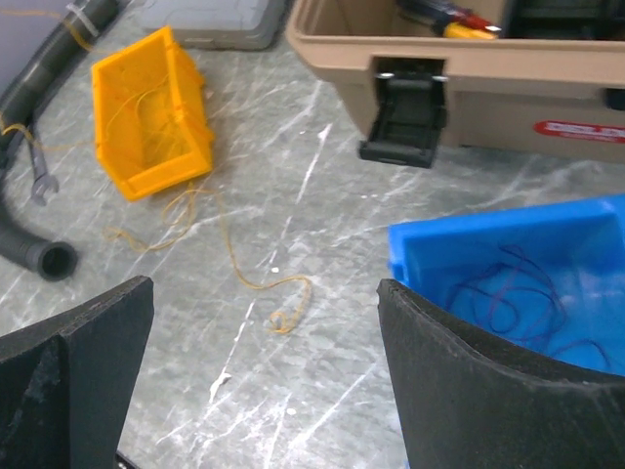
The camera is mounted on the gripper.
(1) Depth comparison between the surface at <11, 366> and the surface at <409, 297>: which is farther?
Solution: surface at <409, 297>
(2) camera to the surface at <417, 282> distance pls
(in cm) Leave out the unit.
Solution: 37.8
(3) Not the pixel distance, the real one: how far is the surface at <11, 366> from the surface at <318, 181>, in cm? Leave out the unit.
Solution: 41.3
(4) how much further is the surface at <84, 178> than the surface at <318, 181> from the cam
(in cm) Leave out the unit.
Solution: 11.2
